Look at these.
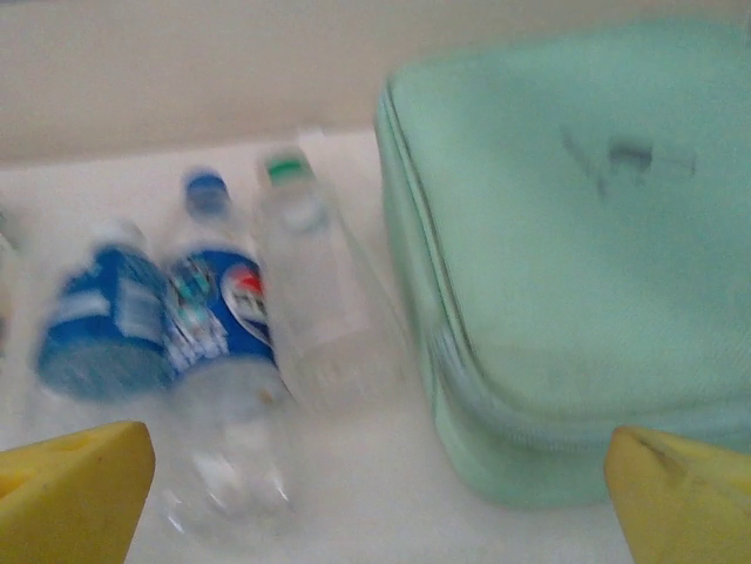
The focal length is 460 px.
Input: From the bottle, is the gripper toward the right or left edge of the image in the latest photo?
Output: Right
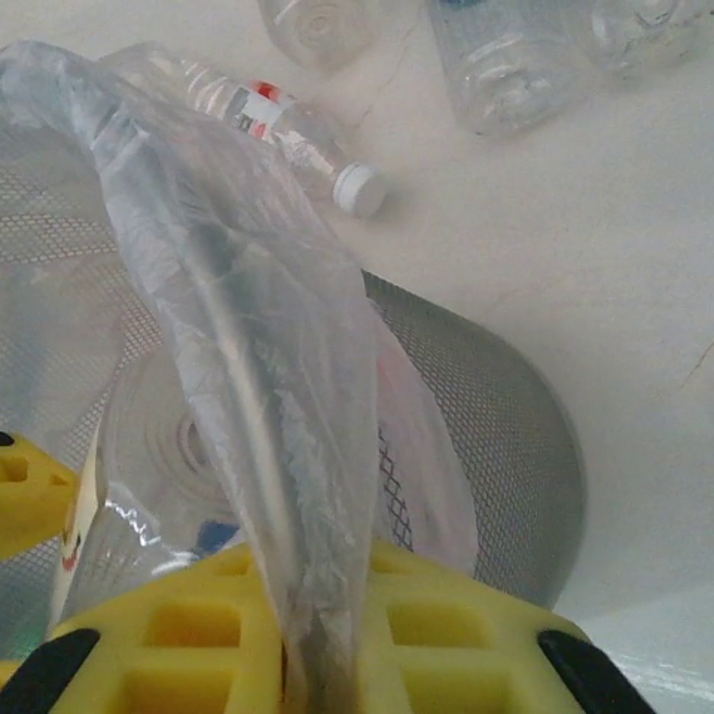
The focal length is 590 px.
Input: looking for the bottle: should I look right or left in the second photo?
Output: Right
